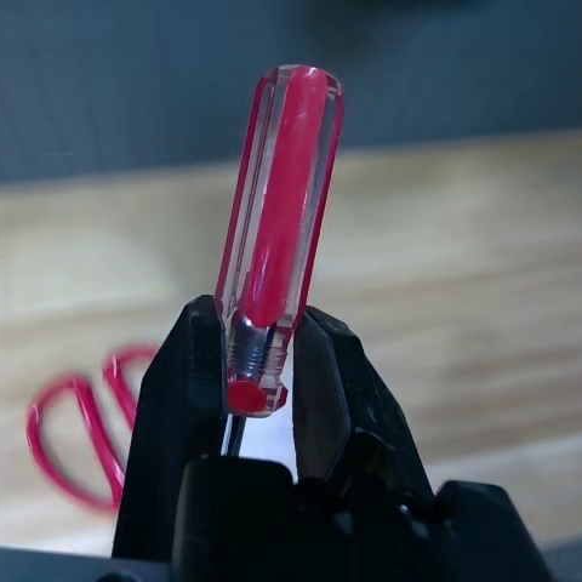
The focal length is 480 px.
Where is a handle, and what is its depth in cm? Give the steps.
Position in the image: (277, 218)
Opposite edges: (228, 232), (316, 250)
Size in pixels = sqrt((316 - 228)^2 + (250 - 232)^2) = 90 px
True size ≈ 2.4 cm
Depth = focal length * true size / size in pixels = 480 * 2.4 / 90 = 12.8 cm
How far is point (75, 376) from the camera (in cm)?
30.8
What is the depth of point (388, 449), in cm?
8.2
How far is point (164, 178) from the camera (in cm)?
35.5
